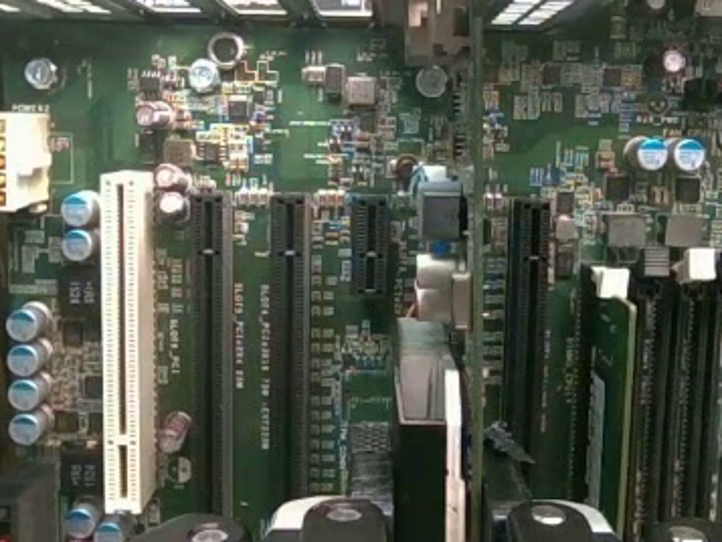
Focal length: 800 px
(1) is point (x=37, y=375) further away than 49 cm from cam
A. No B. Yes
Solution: A
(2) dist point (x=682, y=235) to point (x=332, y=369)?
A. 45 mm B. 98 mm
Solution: B
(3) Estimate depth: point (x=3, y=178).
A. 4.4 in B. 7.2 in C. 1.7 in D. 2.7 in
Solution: B
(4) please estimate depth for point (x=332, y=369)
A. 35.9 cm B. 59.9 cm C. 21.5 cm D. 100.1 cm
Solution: C
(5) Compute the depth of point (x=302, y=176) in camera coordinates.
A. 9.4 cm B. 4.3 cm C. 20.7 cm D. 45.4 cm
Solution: C
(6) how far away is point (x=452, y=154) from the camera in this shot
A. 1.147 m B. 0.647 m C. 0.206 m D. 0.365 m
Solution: C
